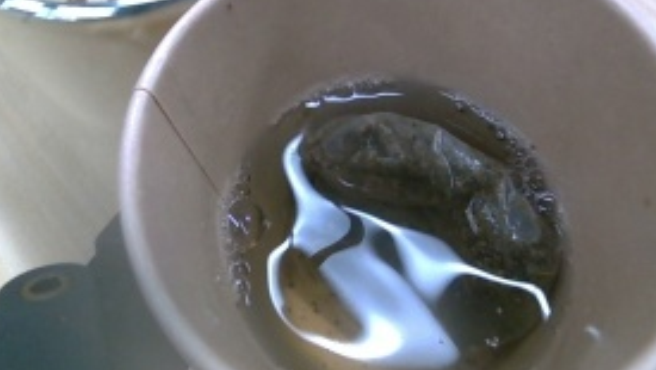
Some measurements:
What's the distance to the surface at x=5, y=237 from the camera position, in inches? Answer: Looks like 8.3 in.
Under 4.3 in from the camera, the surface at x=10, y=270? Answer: No
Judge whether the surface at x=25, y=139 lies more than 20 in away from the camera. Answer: No
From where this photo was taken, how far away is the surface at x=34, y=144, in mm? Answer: I'd estimate 232 mm.
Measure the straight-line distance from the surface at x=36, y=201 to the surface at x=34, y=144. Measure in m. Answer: Looks like 0.030 m.
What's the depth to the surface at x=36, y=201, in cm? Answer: Around 21.9 cm.
